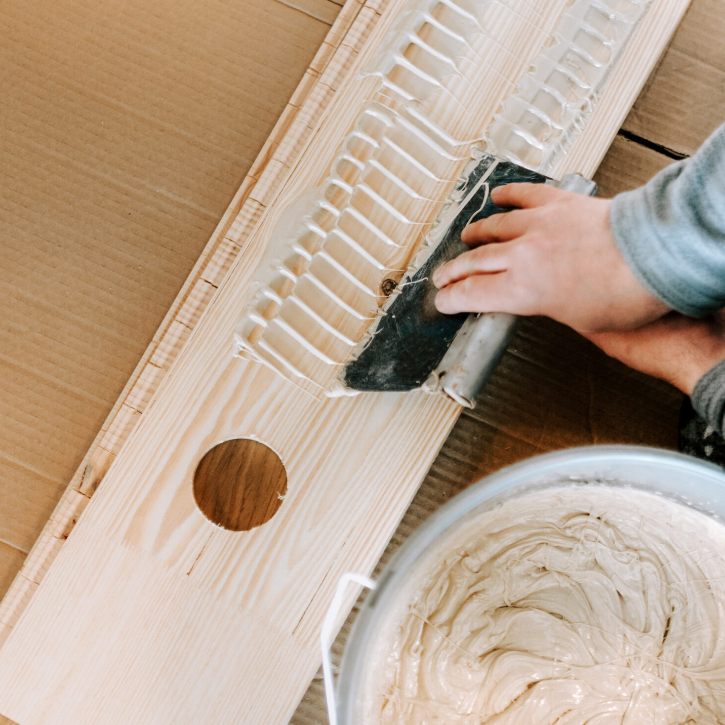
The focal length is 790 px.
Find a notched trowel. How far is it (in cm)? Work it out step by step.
Pixel: (416, 313)
Edge pixels: (398, 389), (515, 164)
Size in the image = √((515 - 398)² + (389 - 164)²) = 254 px
True size ≈ 18.7 cm
Distance = focal length × true size / size in the image = 790 × 18.7 / 254 = 58.2 cm
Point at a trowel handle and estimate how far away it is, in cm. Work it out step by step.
Pixel: (486, 335)
Edge pixels: (450, 396), (582, 176)
Size in the image = √((582 - 450)² + (396 - 176)²) = 257 px
True size ≈ 19.0 cm
Distance = focal length × true size / size in the image = 790 × 19.0 / 257 = 58.4 cm
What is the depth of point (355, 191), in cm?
59.8
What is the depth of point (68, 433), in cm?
70.8
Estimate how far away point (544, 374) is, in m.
0.69
